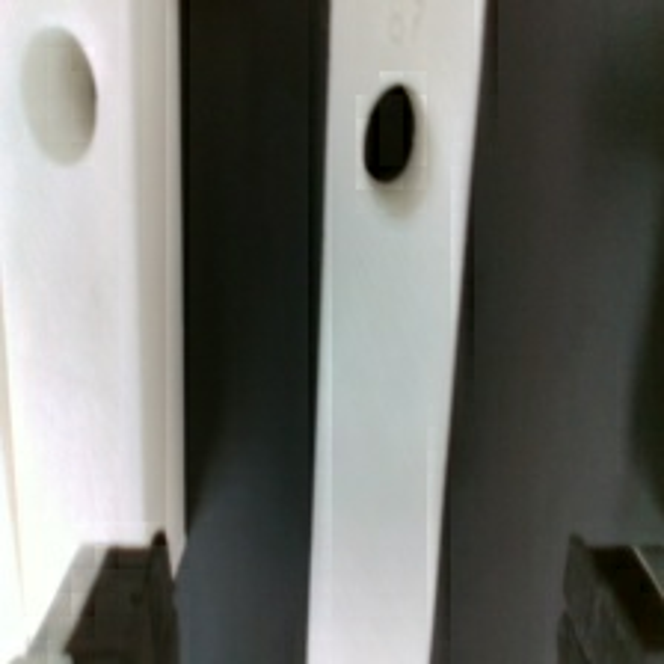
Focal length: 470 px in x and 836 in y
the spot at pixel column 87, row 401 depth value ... 10.6 cm
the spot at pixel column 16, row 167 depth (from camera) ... 9.7 cm
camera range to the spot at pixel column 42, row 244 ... 10.0 cm
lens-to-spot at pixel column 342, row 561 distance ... 11.2 cm
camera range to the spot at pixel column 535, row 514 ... 14.5 cm
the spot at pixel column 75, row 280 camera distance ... 10.1 cm
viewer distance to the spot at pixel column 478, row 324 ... 13.6 cm
